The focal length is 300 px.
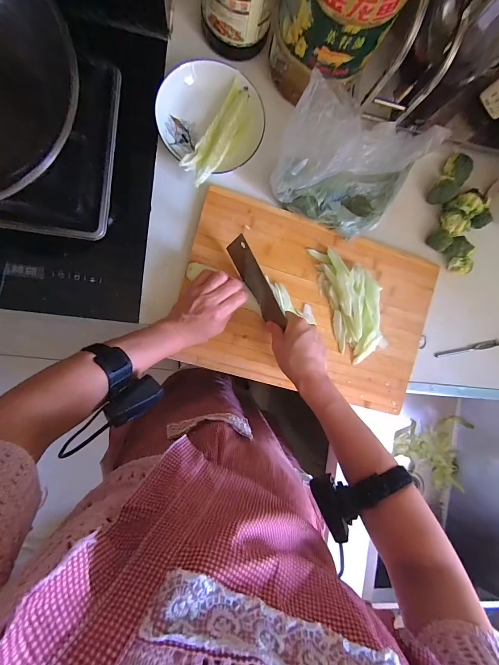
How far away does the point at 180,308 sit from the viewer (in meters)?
0.461

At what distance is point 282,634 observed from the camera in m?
0.166

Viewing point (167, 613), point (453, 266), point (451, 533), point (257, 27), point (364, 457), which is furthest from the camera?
point (451, 533)

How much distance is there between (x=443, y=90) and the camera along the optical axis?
486 millimetres

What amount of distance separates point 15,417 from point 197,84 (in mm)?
537

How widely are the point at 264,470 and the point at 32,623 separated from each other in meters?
0.289

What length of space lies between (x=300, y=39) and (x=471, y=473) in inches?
40.53

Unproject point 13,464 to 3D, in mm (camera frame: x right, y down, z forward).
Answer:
(-180, 101, 229)

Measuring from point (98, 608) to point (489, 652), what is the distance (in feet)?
0.933

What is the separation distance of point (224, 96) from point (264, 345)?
16.85 inches

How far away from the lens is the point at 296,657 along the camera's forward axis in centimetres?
15.8

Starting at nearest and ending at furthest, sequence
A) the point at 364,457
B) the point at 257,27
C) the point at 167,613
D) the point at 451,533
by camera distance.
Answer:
1. the point at 167,613
2. the point at 364,457
3. the point at 257,27
4. the point at 451,533

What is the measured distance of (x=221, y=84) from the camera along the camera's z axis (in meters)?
0.496

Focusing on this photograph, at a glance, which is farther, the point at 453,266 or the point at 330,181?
the point at 453,266

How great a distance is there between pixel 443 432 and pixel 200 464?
0.828 metres

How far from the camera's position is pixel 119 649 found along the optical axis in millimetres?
137

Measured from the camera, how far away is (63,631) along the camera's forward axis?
135 millimetres

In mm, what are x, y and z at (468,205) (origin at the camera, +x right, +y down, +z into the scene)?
(411, -239, 563)

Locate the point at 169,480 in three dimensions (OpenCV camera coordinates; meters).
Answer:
(-0.066, 0.123, 0.250)

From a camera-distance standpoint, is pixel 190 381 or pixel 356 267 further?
pixel 190 381

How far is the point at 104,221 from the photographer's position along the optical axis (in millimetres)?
502

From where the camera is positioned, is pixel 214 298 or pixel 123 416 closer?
pixel 123 416

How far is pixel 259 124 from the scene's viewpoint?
0.518 metres
